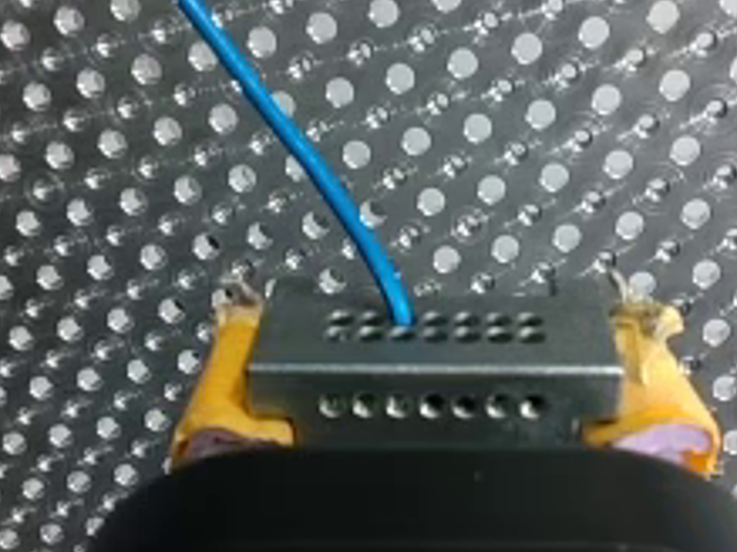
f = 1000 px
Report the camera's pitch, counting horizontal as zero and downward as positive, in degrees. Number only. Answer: 66
